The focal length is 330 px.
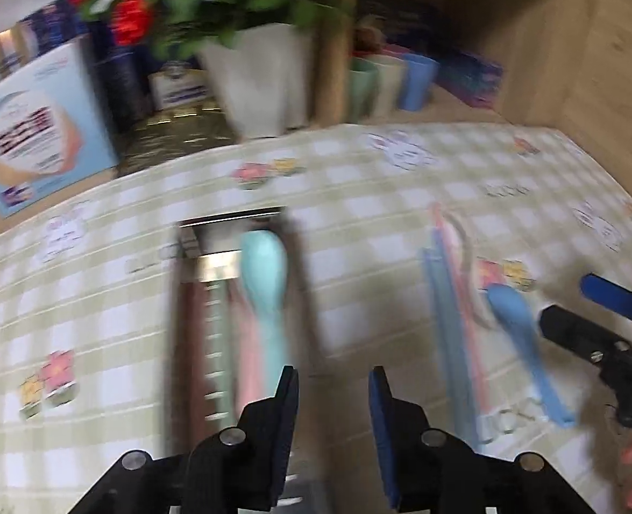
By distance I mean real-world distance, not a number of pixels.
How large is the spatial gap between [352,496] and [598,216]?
50.8cm

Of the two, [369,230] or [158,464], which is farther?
[369,230]

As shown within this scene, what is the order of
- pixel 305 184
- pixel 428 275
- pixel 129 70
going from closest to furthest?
1. pixel 428 275
2. pixel 305 184
3. pixel 129 70

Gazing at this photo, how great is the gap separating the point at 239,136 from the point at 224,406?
1.361 feet

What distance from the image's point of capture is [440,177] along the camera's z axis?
38.8cm

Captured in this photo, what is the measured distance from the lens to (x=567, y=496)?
0.042 meters

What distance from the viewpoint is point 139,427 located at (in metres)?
0.195

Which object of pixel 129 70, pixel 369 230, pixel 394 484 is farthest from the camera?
pixel 129 70

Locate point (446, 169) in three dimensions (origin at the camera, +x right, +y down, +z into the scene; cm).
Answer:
(16.9, -11.8, 40.3)

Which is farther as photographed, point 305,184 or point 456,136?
point 456,136

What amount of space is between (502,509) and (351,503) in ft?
0.498

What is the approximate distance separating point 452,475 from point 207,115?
2.093 feet

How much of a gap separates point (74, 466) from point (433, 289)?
339mm

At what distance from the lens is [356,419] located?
205 millimetres

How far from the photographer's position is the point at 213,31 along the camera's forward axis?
30.6cm

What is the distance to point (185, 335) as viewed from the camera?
23.3cm

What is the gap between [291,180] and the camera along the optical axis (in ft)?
1.229

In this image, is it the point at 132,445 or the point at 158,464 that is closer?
the point at 158,464

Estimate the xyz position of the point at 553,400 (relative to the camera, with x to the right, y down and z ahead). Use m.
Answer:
(0.195, 0.113, 0.201)

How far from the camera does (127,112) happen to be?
0.522m

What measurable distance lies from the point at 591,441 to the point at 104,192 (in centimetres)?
60.9

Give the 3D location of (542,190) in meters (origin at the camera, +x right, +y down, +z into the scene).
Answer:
(0.325, -0.106, 0.392)

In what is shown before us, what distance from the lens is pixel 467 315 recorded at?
0.846 feet
